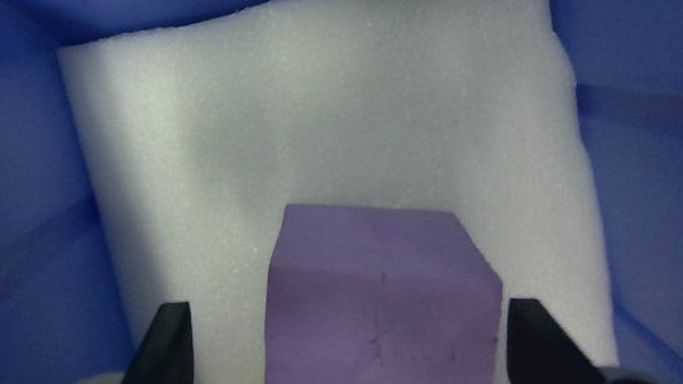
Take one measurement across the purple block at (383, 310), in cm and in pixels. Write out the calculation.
True size ≈ 5.8 cm
Endpoints: (267, 309), (500, 312)
Size in pixels = √((500 − 267)² + (312 − 309)²) = 233 px
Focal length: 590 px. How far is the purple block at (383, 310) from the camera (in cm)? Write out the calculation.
Distance from the camera = focal length × true size ÷ size in pixels = 590 × 5.8 ÷ 233 = 14.7 cm
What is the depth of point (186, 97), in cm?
20.5
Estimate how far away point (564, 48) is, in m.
0.198
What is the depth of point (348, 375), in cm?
15.0
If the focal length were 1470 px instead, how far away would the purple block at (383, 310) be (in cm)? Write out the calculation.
Distance from the camera = focal length × true size ÷ size in pixels = 1470 × 5.8 ÷ 233 = 36.6 cm
